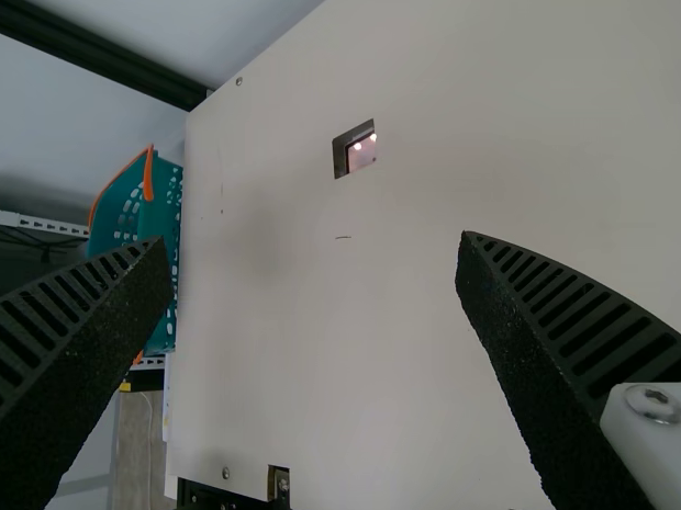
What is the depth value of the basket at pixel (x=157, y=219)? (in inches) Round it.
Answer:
28
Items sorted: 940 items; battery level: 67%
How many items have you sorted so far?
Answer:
940 items
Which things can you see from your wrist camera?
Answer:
I can see two black ribbed gripper fingers, a pale flat panel with a small rectangular cutout, a teal basket with orange trim, and a white part with a screw.
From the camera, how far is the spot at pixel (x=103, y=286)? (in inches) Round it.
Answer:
4
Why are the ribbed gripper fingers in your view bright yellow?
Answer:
They aren't yellow; they're black.
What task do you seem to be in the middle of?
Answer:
Unclear; the gripper is open and empty.
